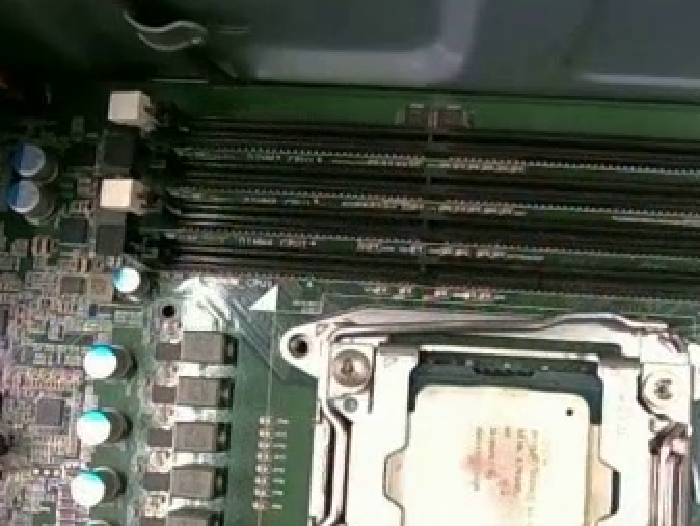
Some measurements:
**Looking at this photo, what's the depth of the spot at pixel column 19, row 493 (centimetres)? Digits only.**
19.0

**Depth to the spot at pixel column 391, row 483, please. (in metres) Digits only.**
0.180

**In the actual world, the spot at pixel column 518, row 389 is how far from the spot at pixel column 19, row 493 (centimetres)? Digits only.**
11.9

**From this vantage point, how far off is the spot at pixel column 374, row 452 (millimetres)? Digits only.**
180

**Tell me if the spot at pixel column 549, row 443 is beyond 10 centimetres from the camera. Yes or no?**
yes

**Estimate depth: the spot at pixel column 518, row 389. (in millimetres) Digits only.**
180

